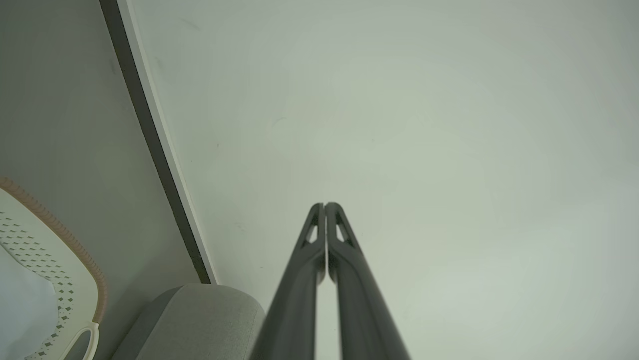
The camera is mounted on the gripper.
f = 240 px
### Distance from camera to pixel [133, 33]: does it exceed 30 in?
No.

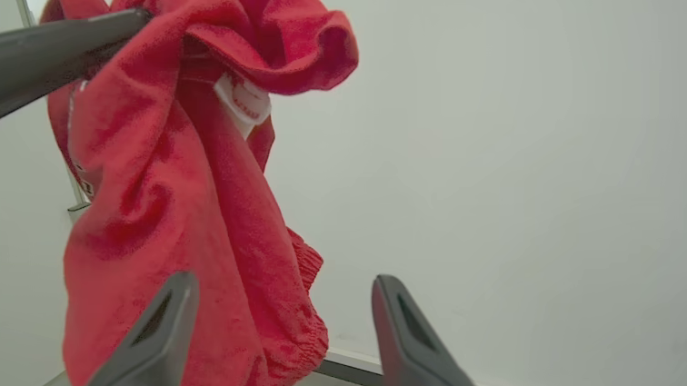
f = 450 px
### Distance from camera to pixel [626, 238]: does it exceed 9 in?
Yes.

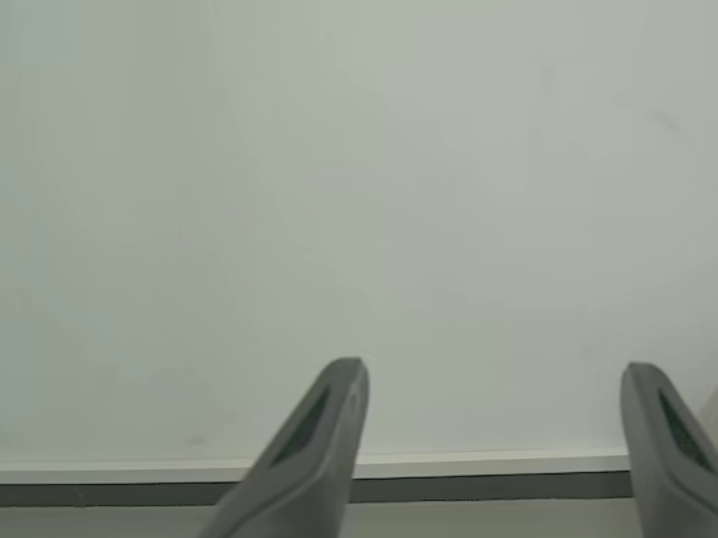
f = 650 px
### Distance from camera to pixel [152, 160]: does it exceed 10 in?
Yes.

